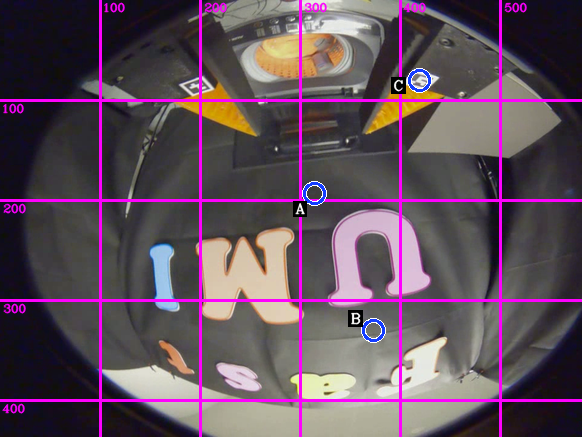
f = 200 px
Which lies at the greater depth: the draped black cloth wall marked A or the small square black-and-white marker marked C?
draped black cloth wall

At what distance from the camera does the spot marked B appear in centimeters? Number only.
44.9

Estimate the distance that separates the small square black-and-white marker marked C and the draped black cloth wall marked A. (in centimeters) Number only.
52.5

